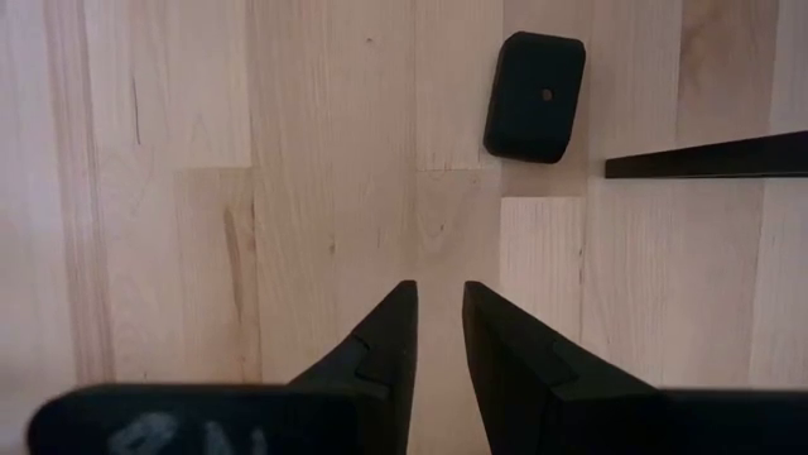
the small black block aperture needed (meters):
0.042
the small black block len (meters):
0.062
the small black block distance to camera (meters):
0.200
